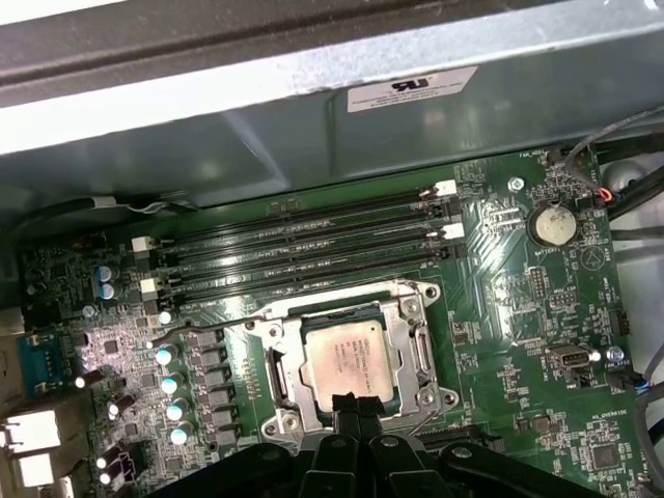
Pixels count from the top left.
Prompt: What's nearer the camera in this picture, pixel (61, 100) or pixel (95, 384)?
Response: pixel (61, 100)

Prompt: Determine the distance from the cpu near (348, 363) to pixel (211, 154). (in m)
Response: 0.122

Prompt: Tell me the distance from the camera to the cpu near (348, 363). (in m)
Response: 0.203

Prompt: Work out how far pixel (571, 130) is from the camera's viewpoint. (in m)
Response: 0.189

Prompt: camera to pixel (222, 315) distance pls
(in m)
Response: 0.211

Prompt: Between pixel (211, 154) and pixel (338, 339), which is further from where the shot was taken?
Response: pixel (338, 339)

